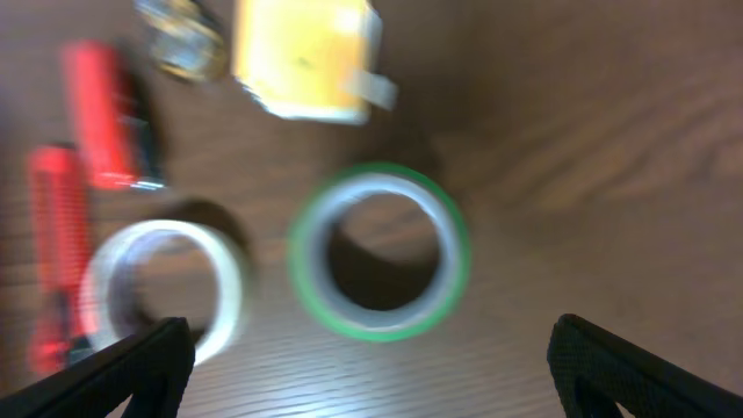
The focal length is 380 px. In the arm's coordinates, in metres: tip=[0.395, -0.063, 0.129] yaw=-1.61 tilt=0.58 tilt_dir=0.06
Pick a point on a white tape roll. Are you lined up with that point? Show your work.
White tape roll: pixel (107, 297)
Where the gripper would land: (383, 296)
Offset right in the picture: about -0.166 m
Offset up in the picture: about -0.002 m
Picture right, in the arm's axes = (cos(yaw), sin(yaw)) = (cos(-1.61), sin(-1.61)) = (-0.039, -0.999)
Picture up, in the arm's axes = (-sin(yaw), cos(yaw)) = (0.999, -0.039)
Move = offset right * picture right + offset up * picture up = -0.166 * (-0.039, -0.999) + (-0.002) * (0.999, -0.039) = (0.004, 0.166) m
New position = tip + move = (0.395, -0.063) + (0.004, 0.166) = (0.399, 0.103) m
Length of the move = sqrt(0.004^2 + 0.166^2) = 0.166 m
Lined up (within 0.02 m)? 0.166 >= 0.02, so no
